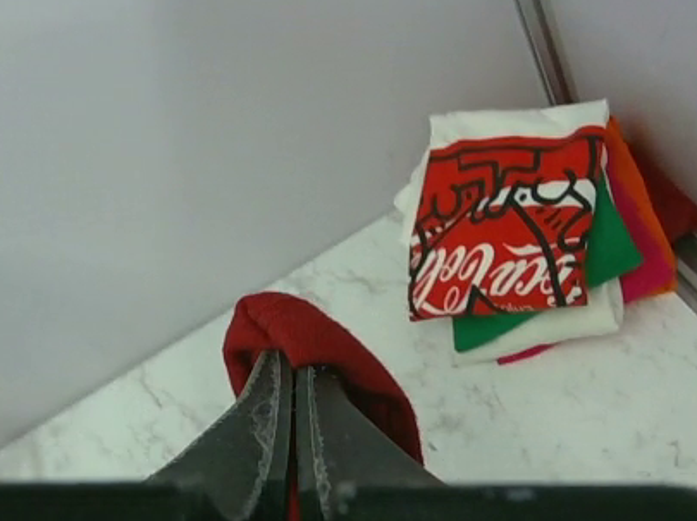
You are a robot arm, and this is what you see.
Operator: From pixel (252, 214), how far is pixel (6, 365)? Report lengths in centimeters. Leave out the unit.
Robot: 41.3
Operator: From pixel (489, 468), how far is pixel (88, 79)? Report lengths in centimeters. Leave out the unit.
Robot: 56.6
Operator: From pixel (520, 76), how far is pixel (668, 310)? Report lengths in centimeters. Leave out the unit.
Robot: 34.7
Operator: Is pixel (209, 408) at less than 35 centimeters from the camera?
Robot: no
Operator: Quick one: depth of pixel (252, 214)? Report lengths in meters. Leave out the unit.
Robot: 0.863
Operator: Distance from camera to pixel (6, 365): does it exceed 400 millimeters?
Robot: yes
